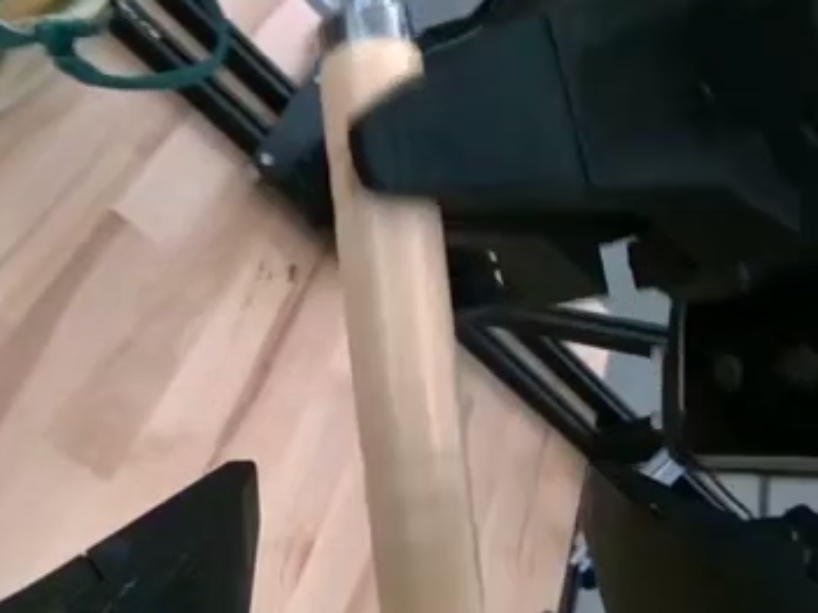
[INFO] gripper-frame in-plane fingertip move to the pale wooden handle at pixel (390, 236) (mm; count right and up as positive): [-5, 35]
